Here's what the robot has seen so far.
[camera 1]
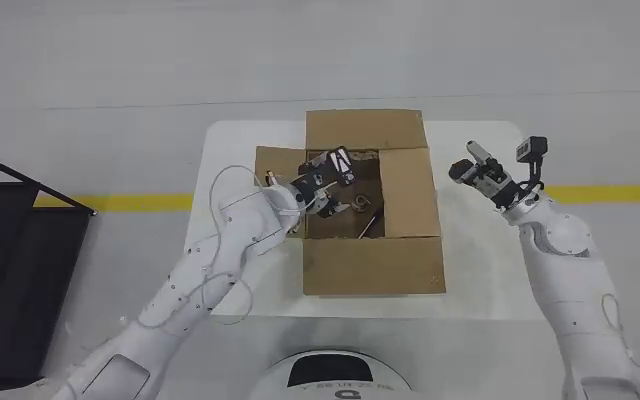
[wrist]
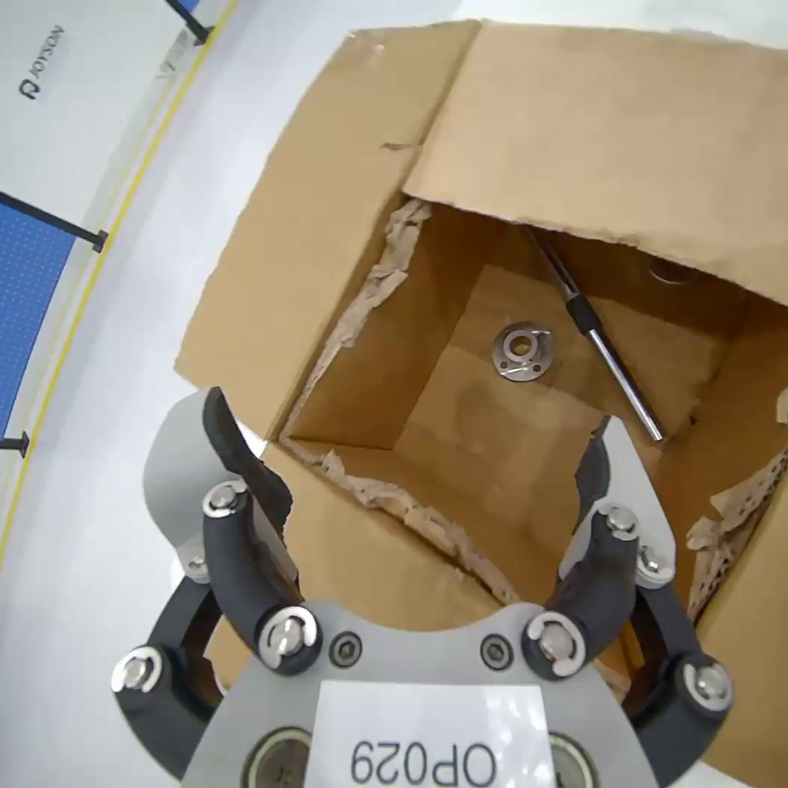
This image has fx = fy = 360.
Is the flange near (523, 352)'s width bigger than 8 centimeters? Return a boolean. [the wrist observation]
false
